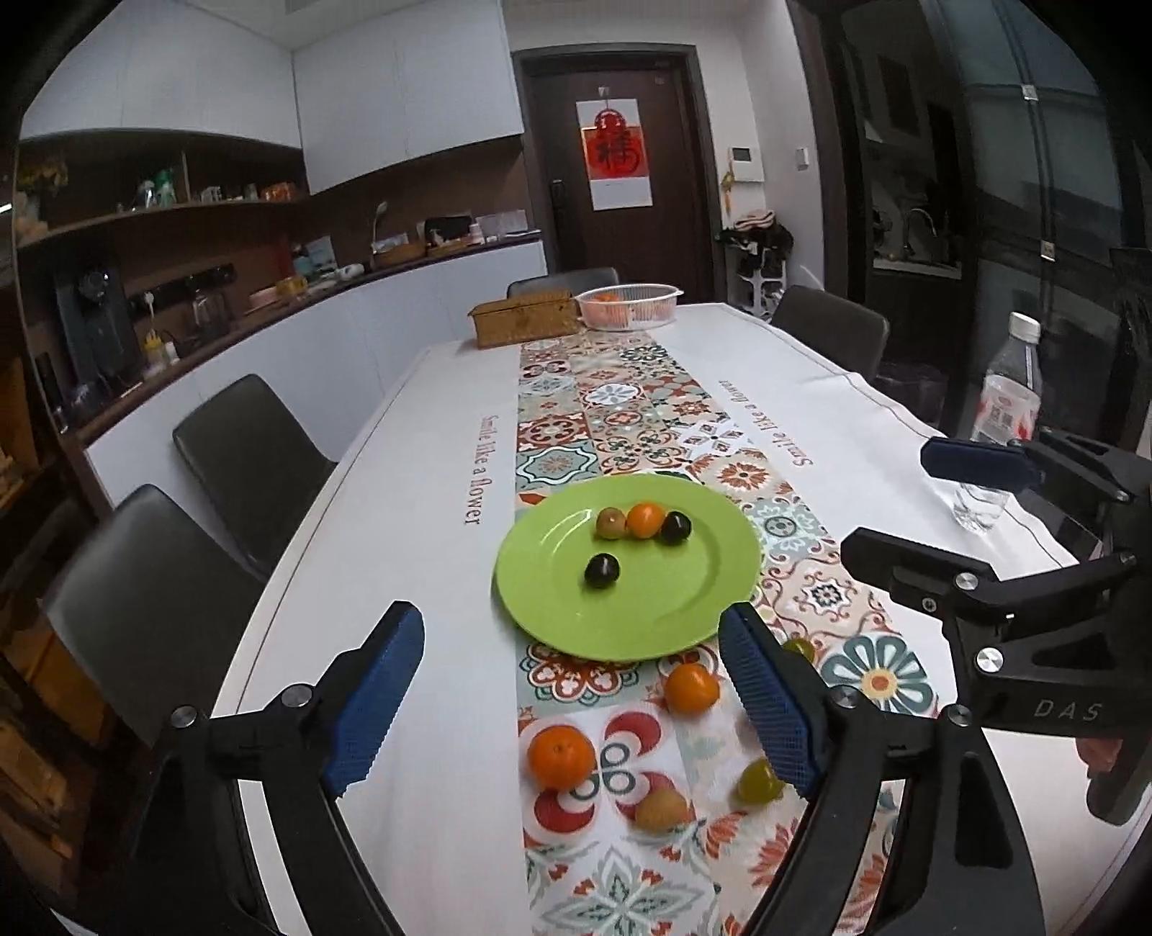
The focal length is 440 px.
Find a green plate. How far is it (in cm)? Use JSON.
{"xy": [666, 603], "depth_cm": 32.2}
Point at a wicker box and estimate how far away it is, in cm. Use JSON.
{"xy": [530, 317], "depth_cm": 99.0}
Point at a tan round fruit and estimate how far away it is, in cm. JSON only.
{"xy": [662, 811], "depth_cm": 18.1}
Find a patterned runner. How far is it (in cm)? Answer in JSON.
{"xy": [605, 404], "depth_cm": 64.5}
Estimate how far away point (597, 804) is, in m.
0.21
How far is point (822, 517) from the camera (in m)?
0.38
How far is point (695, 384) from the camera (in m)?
0.67
